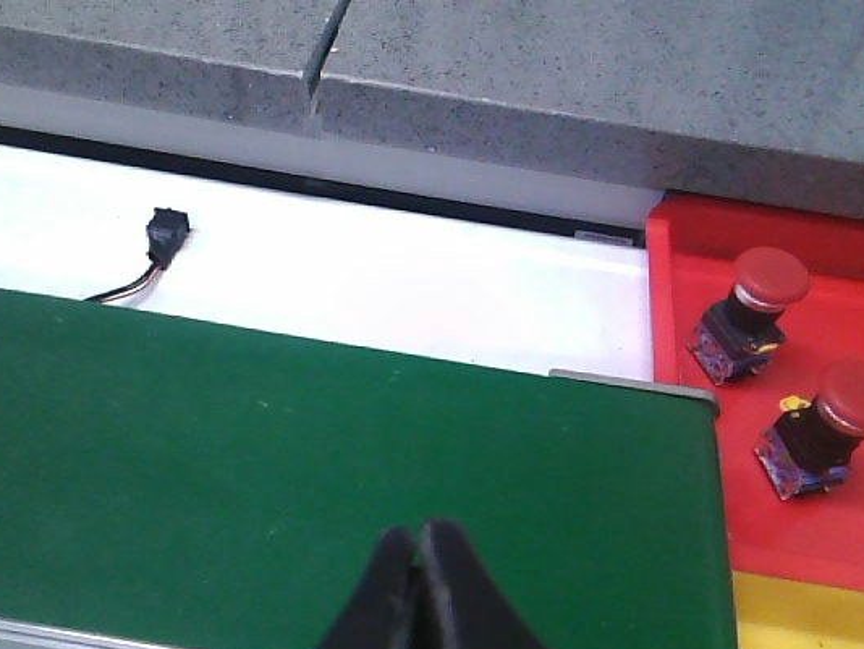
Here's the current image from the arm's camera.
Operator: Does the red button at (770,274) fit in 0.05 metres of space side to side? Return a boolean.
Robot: true
